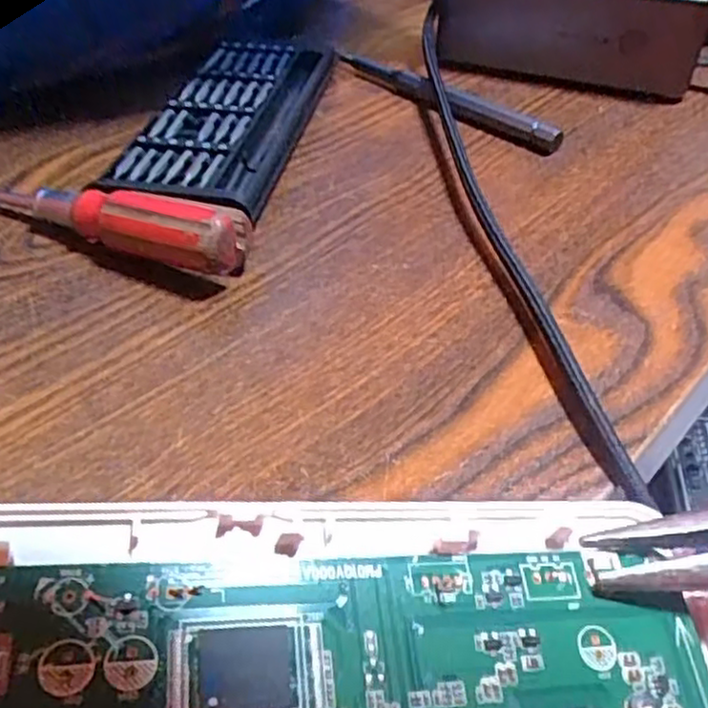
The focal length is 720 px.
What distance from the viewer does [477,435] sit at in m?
0.201

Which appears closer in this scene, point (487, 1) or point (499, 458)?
point (499, 458)

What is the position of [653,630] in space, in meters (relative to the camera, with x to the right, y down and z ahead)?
(0.053, 0.049, 0.127)

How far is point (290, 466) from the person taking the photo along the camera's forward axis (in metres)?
0.193

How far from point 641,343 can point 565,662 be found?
0.135 m

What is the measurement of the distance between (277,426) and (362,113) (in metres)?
0.194

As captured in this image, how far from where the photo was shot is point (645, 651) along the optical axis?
0.124m

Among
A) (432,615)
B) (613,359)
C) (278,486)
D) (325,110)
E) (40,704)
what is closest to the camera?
(40,704)

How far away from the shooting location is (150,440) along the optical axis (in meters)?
0.198

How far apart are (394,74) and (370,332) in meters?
0.189

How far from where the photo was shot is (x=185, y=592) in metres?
0.108

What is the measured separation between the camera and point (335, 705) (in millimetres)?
106

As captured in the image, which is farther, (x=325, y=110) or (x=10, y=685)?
(x=325, y=110)

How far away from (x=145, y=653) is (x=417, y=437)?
11.1cm

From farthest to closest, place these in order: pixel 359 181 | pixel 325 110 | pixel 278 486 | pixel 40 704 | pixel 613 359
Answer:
pixel 325 110 > pixel 359 181 > pixel 613 359 > pixel 278 486 > pixel 40 704

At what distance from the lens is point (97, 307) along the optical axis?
0.238 metres

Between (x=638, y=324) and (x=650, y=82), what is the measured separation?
6.96 inches

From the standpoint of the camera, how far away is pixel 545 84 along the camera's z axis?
36.3 cm

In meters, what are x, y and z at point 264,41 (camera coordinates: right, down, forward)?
(-0.047, -0.163, 0.377)

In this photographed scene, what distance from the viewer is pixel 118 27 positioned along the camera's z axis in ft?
1.172

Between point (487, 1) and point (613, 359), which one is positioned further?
point (487, 1)

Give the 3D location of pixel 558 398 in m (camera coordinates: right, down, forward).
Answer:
(0.060, 0.013, 0.210)

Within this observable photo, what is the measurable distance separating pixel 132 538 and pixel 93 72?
0.987 ft
